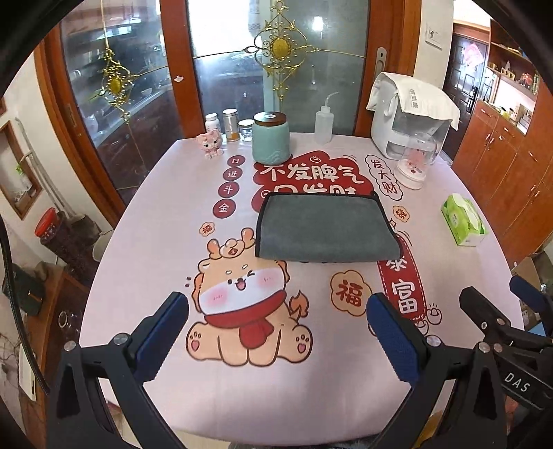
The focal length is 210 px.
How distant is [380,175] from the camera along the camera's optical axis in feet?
1.880

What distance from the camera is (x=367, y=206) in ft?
1.553

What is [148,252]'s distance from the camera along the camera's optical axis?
0.418m

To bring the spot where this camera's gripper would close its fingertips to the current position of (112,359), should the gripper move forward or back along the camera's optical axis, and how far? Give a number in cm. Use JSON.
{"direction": "back", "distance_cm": 8.0}

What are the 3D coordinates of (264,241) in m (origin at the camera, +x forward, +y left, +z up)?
(0.389, 0.018, -0.014)

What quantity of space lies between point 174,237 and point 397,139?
2.282 ft

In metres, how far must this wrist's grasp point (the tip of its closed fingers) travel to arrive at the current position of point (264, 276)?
0.257

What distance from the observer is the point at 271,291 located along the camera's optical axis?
0.366 meters

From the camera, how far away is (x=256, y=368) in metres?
0.283

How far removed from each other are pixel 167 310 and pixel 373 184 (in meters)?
0.590

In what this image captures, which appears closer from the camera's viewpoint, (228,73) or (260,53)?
(260,53)

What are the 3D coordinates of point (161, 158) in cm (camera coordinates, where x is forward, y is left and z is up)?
(66.3, 41.1, 27.5)

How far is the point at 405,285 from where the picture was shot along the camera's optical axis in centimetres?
35.8

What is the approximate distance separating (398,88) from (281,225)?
20.41 inches

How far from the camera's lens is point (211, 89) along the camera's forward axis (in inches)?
24.57

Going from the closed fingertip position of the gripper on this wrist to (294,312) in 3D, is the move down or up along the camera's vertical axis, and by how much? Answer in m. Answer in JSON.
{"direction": "down", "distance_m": 0.097}

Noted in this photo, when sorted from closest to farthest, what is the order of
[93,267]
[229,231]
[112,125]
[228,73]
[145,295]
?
1. [145,295]
2. [229,231]
3. [228,73]
4. [112,125]
5. [93,267]

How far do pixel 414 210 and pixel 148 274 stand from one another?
2.188 feet

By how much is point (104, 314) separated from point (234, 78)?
0.802m

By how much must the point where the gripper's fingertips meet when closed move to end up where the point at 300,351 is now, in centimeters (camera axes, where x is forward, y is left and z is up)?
(16.8, -4.0, -15.1)

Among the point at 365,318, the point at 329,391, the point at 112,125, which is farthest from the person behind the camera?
the point at 112,125

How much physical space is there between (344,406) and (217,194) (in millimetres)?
533

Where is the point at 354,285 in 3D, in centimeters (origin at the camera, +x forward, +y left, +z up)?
(36.7, -14.7, -9.4)

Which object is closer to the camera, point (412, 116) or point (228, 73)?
point (412, 116)

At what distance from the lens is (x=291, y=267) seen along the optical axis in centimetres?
39.3

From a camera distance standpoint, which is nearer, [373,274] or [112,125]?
[373,274]

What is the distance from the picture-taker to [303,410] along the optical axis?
0.779 feet
